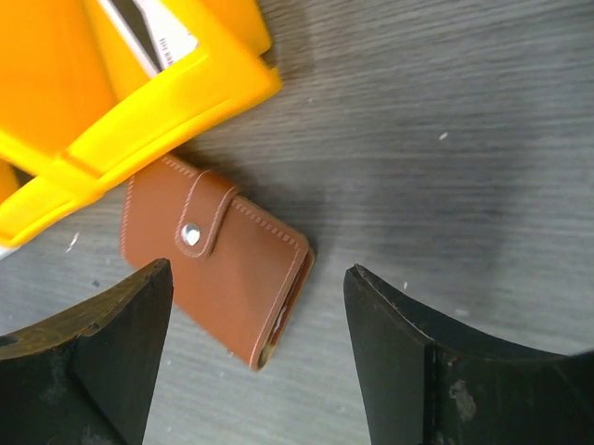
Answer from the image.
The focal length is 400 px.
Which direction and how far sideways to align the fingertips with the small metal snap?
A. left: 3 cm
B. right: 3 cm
A
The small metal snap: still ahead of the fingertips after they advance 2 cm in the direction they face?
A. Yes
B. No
A
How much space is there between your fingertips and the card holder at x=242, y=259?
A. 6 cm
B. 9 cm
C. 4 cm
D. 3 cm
D
